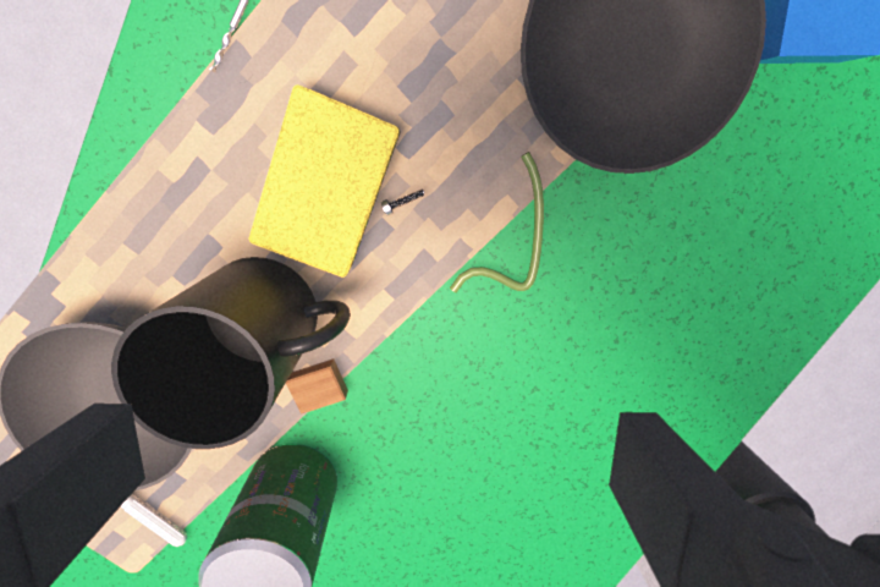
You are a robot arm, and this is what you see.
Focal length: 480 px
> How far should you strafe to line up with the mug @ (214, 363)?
Left: 153 mm.
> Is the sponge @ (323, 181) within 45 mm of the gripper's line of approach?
No.
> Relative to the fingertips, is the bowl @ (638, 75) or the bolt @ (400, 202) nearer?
The bolt.
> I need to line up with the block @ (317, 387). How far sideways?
Left: 83 mm.
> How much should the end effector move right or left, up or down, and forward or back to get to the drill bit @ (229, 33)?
Left: 124 mm / up: 123 mm / forward: 269 mm.
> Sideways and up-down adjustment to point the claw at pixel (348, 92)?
Left: 49 mm / up: 89 mm.
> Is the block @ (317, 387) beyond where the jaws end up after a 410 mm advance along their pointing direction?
No.
